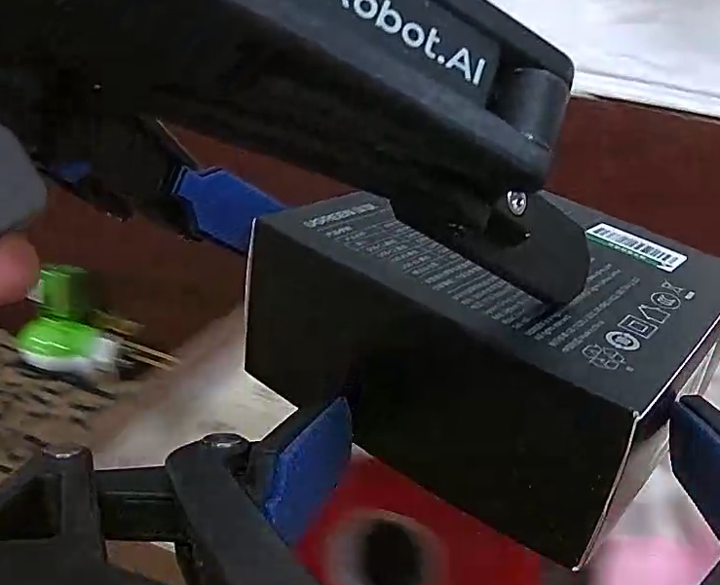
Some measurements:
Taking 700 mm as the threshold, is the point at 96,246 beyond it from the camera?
no
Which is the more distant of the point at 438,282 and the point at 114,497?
Comparing how far the point at 438,282 and the point at 114,497 are from the camera, the farther is the point at 438,282.
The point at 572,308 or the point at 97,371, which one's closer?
Checking the point at 97,371 against the point at 572,308, the one with less depth is the point at 572,308.
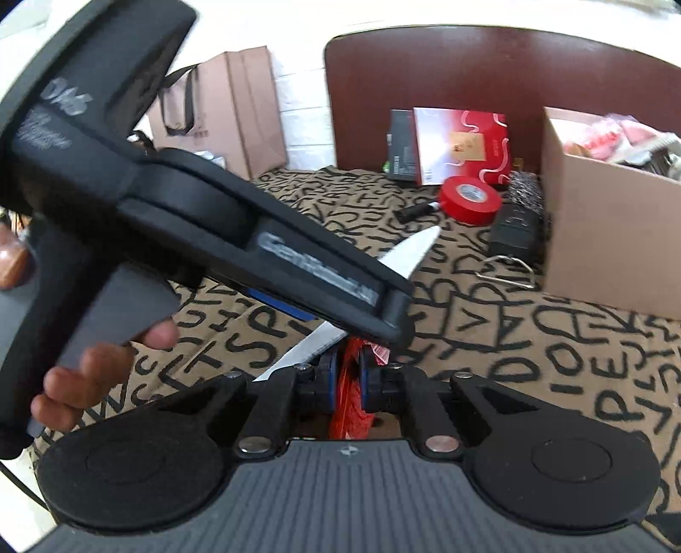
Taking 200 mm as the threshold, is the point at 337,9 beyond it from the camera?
yes
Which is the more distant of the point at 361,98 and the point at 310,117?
Comparing how far the point at 361,98 and the point at 310,117 are from the camera, the farther is the point at 310,117.
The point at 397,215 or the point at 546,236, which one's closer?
Checking the point at 546,236 against the point at 397,215, the one with less depth is the point at 546,236.
